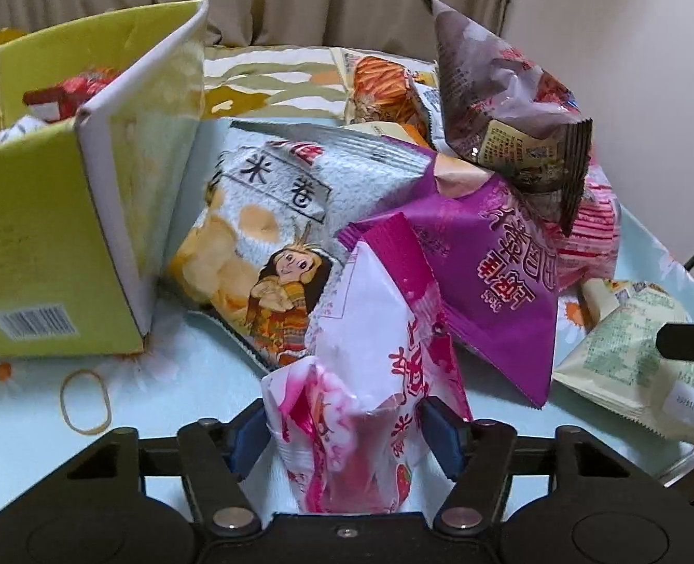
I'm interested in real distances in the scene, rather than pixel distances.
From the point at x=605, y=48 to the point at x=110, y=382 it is 123.0 cm.
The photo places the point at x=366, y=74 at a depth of 30.0 cm.
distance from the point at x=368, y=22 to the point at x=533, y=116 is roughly 138.4 cm
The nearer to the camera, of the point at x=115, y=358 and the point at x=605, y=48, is the point at x=115, y=358.
